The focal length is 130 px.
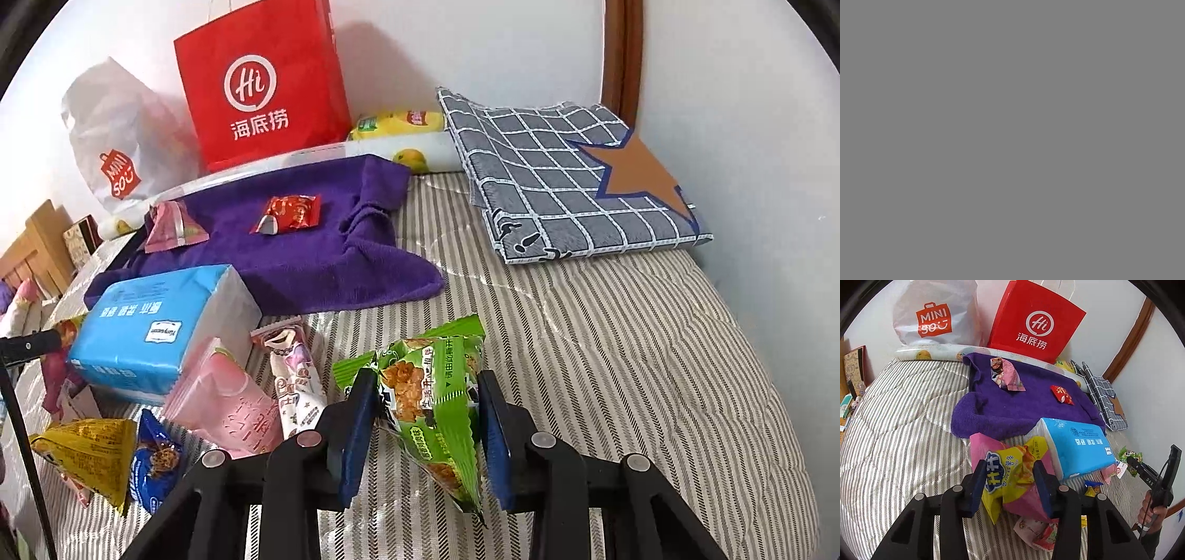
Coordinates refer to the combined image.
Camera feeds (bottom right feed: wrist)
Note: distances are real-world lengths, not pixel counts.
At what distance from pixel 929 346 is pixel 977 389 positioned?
0.186m

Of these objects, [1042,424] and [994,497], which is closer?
[994,497]

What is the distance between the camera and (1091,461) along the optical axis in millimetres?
155

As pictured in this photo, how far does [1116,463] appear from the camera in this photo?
192mm

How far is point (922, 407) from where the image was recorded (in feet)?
0.599

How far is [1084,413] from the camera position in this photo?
326mm

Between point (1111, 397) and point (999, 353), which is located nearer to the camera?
point (999, 353)

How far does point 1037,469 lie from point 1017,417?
0.468ft

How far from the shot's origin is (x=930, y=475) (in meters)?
0.132

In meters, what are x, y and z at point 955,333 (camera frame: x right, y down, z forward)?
(-0.133, -0.235, 0.239)

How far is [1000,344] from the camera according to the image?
1.079 ft

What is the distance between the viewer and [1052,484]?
80 mm

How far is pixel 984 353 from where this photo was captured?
0.913 ft

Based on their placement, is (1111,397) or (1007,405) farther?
(1111,397)

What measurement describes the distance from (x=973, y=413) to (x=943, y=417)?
0.206ft

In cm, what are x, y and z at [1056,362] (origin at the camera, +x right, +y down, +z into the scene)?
(16.8, -24.3, 41.3)

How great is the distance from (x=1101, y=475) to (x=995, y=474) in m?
0.250
